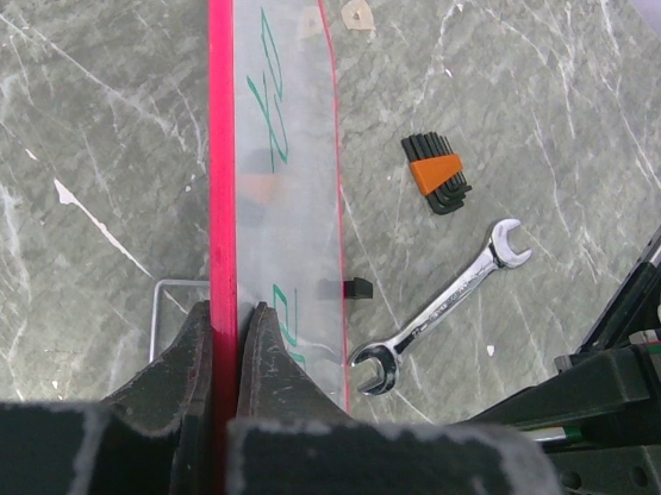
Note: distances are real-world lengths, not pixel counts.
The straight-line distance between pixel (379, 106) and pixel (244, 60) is 345 millimetres.
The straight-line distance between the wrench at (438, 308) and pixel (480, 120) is 191 millimetres.
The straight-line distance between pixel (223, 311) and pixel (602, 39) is 629 millimetres.
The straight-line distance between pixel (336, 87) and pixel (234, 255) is 364 millimetres.
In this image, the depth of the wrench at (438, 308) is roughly 470 millimetres.
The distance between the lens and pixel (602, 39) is 606 millimetres.
